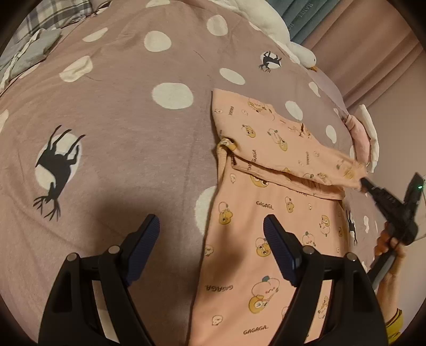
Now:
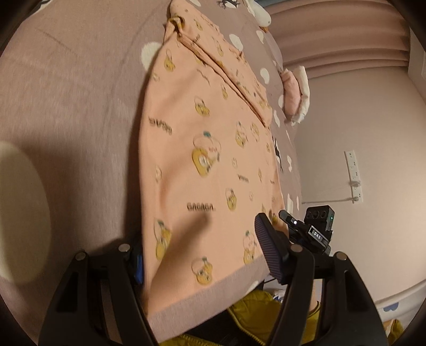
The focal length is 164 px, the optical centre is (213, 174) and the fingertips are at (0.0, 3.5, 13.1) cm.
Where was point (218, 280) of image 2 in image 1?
out of view
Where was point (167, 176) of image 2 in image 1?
[225, 322]
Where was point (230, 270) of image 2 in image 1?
out of view
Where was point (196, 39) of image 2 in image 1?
[253, 158]
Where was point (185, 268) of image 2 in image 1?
out of view
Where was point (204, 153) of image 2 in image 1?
[261, 298]
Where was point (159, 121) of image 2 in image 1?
[219, 288]
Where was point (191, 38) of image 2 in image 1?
[247, 159]
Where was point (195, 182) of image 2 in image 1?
[250, 319]
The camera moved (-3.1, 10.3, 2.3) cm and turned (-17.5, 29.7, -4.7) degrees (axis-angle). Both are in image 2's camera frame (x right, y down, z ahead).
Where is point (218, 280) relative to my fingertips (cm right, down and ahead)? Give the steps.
Same point in image 1: out of view, so can't triangulate
Depth ≈ 13.7 cm
Right of the camera ≈ 0.5 cm
Down from the camera ≈ 10.5 cm
From the fingertips = (right, down, depth) − fingertips = (0.5, 10.5, 13.7) − (0.0, 3.5, 13.1) = (0.5, 7.0, 0.6) cm
Would closing now pinch that exact spot? no
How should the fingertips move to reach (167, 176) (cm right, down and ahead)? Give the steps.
Same point in image 1: (225, 322)
Lens distortion: too large to triangulate
Depth ≈ 11.5 cm
Right of the camera ≈ -3.4 cm
Down from the camera ≈ 0.1 cm
From the fingertips = (right, down, depth) − fingertips = (-3.4, 0.1, 11.5) − (0.0, 3.5, 13.1) = (-3.4, -3.4, -1.6) cm
Would closing now pinch that exact spot? no
